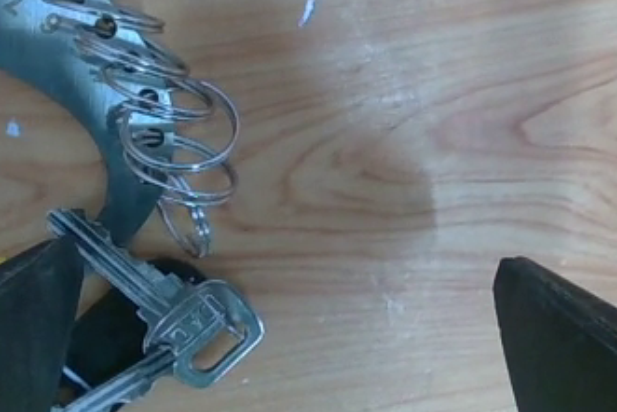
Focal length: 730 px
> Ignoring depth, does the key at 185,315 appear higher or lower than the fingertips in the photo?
Lower
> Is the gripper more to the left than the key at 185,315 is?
Nope
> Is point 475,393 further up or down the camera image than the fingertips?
Down
